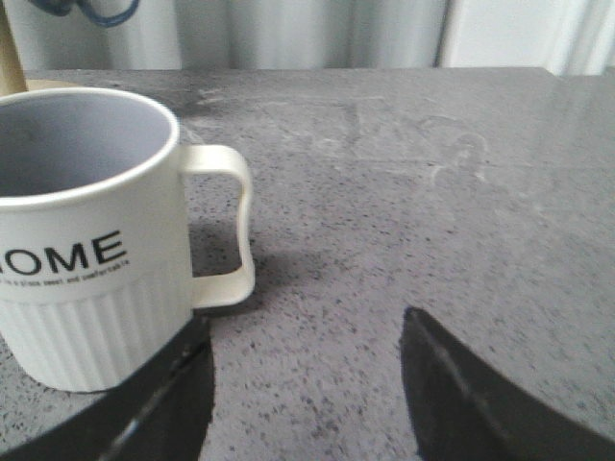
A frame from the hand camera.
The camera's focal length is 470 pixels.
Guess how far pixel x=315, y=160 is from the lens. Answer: about 348 millimeters
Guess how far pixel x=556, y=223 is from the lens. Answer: about 303 millimeters
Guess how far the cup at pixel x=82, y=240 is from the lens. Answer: about 144 millimeters
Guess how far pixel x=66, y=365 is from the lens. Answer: about 180 millimeters
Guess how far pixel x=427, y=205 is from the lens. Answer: about 311 millimeters
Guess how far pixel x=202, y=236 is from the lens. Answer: about 272 millimeters
